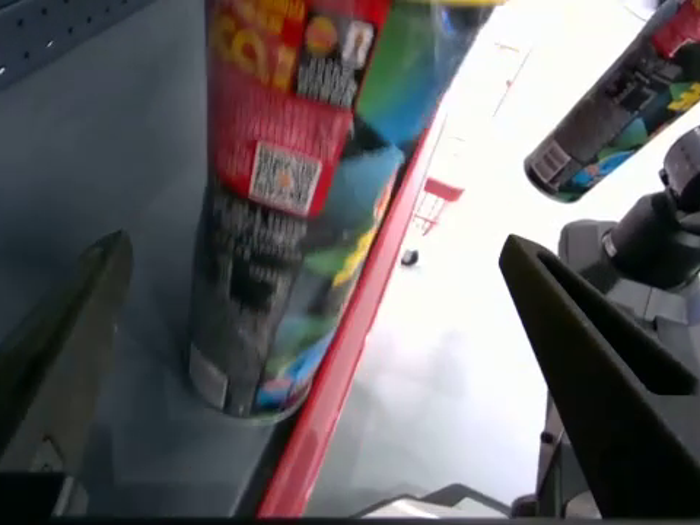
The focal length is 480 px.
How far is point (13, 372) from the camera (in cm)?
8.1
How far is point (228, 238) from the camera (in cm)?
15.4
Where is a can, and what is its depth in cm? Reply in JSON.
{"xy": [649, 89], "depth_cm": 37.0}
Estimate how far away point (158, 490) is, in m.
0.20
